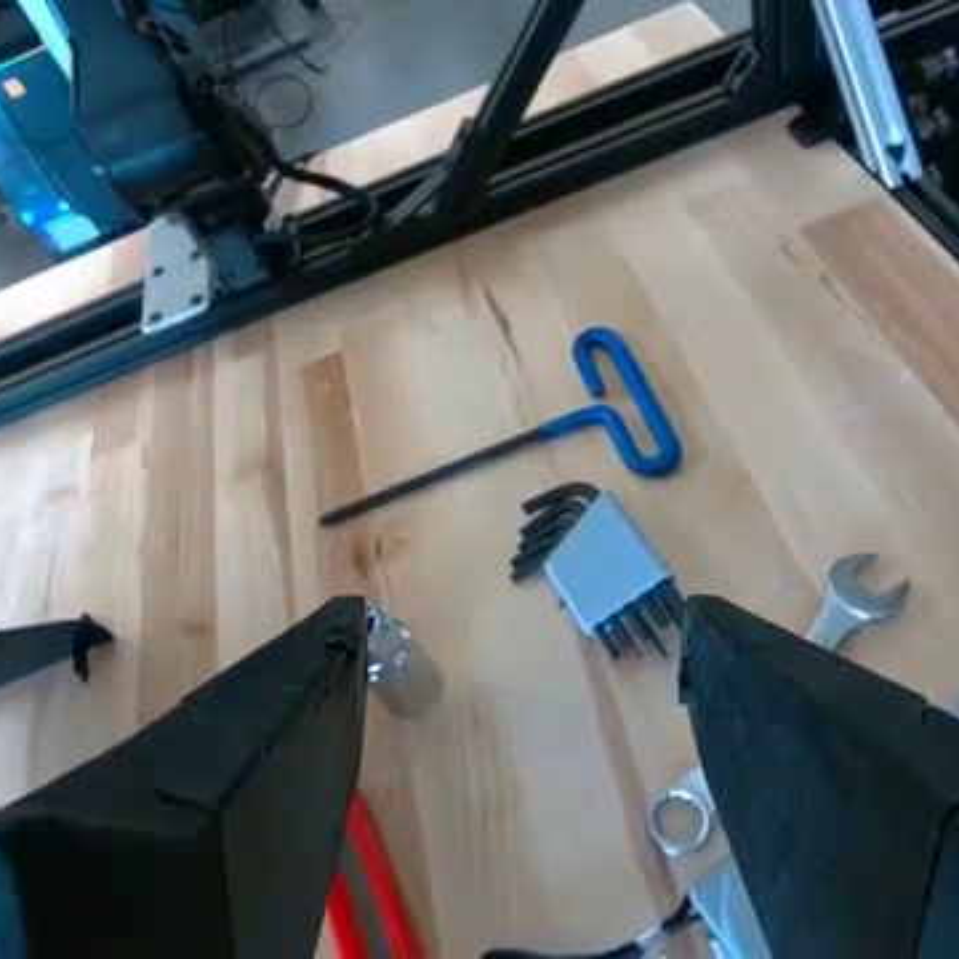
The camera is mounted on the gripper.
**Question:** If I push the blue handle at (661, 427) from its right side, will it move toward the centre or away from the centre of the photo?
A. toward the centre B. away from the centre
**Answer:** A

**Question:** Going to the blue handle at (661, 427) after the small socket at (395, 669), would the gripper head right or left?
A. right B. left
**Answer:** A

